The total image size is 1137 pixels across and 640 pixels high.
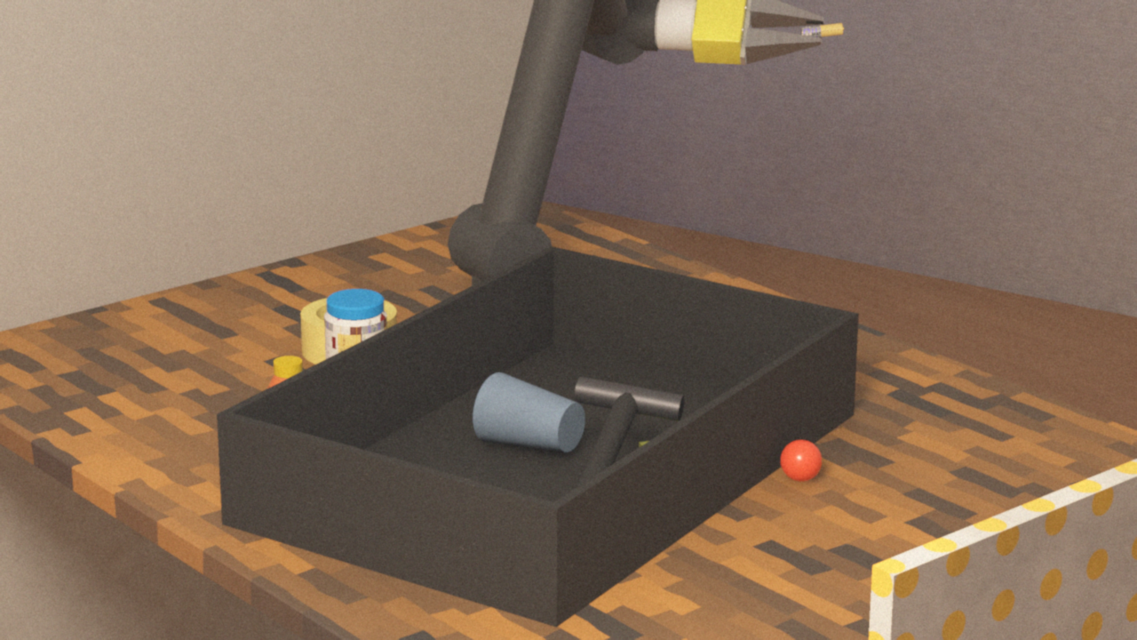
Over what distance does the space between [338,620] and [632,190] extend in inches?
124.22

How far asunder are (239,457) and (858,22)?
278.7 cm

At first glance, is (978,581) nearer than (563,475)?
Yes

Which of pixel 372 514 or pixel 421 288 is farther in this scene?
pixel 421 288

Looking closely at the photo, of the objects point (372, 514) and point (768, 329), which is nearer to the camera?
point (372, 514)

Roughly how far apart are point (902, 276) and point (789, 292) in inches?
9.90

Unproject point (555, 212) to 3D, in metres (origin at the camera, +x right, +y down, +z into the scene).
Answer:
(-0.017, -0.146, 3.521)

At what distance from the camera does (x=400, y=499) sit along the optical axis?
8.057ft

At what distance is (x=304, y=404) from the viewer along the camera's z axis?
8.724 ft

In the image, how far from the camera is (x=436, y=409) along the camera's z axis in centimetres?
287.0

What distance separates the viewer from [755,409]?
8.716 feet

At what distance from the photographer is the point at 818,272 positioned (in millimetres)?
5206

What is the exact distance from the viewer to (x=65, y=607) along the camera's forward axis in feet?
10.722

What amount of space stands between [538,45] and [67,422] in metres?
0.682

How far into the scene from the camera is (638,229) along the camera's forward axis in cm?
544.8

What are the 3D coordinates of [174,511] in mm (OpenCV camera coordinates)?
(-398, 194, 2627)

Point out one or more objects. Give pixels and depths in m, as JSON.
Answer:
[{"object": "ball", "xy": [800, 460], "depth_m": 2.677}]

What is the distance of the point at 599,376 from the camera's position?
9.718ft
